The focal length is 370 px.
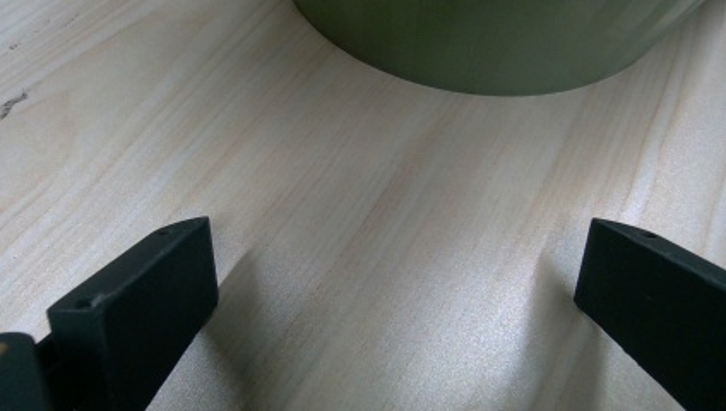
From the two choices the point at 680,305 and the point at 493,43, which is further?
the point at 493,43

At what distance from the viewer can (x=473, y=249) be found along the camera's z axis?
102 millimetres

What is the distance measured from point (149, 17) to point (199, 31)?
2.1 cm

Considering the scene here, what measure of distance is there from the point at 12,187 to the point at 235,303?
0.258ft

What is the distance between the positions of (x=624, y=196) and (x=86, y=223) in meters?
0.156

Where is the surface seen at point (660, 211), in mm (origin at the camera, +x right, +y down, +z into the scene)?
(85, 2, 106)

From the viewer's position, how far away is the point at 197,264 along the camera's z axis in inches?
3.09

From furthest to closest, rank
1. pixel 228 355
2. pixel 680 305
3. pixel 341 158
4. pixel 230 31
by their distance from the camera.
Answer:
pixel 230 31, pixel 341 158, pixel 228 355, pixel 680 305

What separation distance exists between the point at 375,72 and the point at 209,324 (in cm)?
9.3

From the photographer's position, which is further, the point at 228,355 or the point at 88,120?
the point at 88,120

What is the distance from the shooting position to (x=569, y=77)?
0.117 metres

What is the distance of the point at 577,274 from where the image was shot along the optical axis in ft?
0.324

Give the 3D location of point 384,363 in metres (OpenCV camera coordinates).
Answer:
(0.005, 0.038, 0.090)

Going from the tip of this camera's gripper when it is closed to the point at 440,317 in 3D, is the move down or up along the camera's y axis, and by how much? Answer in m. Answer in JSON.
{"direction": "down", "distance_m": 0.021}

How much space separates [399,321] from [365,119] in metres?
0.063

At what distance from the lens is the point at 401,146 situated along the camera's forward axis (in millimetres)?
115

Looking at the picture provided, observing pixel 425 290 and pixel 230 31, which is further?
pixel 230 31

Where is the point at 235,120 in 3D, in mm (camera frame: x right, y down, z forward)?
(-41, -27, 119)

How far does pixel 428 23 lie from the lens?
10.0 cm

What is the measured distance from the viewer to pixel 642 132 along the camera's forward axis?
11.7 cm

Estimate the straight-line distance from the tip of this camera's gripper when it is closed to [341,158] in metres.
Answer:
0.027

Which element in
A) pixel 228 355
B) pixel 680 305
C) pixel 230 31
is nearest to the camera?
pixel 680 305

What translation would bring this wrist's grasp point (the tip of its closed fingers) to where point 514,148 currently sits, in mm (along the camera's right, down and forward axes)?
(37, -25, 1)

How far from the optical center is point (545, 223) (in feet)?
0.344

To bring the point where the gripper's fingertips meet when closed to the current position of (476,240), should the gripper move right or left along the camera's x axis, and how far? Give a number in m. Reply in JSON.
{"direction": "right", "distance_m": 0.022}

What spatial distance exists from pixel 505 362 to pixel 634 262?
0.038m

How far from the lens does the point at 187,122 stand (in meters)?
0.119
